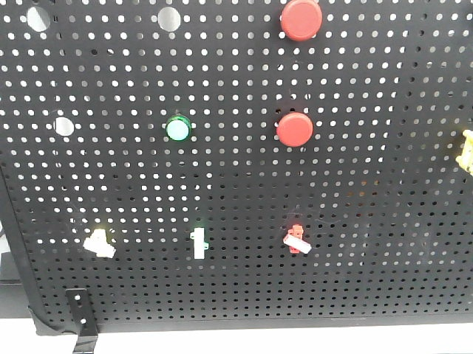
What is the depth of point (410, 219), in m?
0.48
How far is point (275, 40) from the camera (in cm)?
37.2
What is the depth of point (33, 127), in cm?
40.5
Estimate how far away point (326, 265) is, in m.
0.51
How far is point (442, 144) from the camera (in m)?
0.43
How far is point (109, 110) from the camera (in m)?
0.40
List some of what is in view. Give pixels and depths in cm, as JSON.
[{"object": "green round push button", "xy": [178, 127], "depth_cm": 39.3}, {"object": "black perforated pegboard panel", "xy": [162, 159], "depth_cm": 42.3}]
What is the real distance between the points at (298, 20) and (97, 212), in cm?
32.3
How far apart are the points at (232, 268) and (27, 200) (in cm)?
27.5
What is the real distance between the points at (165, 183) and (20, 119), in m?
0.17
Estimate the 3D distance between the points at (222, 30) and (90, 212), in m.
0.27
